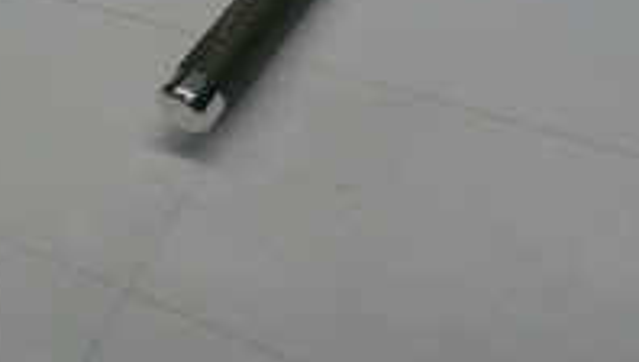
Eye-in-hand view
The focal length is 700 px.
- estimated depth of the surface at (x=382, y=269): 19.2 cm
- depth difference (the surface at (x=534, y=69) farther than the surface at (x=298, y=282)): 3.5 cm
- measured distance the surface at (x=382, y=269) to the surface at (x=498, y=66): 7.9 cm
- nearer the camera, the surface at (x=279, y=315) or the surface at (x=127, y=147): the surface at (x=279, y=315)
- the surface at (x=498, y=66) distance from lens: 22.8 cm
